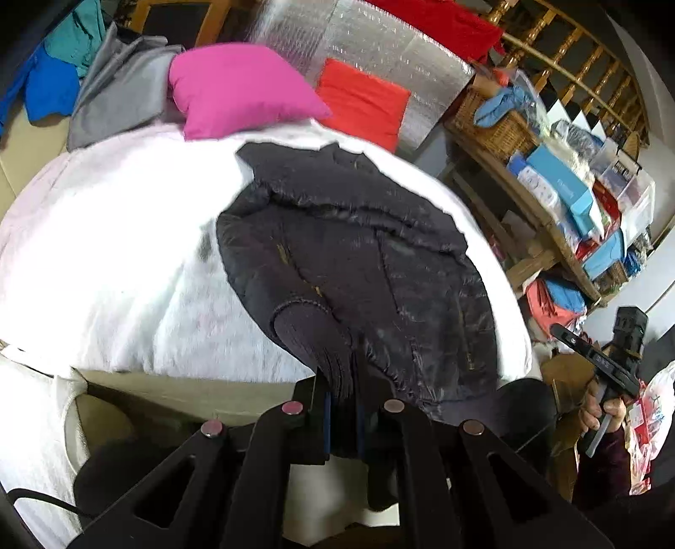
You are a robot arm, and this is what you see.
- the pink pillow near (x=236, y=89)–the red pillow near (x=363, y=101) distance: 0.610 metres.
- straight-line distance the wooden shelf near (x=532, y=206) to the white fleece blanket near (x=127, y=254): 0.967 metres.
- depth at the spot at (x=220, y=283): 0.266 metres.
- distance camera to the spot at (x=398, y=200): 0.471 metres.
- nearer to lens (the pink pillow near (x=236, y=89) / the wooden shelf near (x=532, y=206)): The pink pillow.
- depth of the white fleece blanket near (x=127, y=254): 0.226 metres.
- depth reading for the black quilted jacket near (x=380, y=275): 0.365 metres.
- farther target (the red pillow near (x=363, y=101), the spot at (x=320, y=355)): The red pillow near (x=363, y=101).
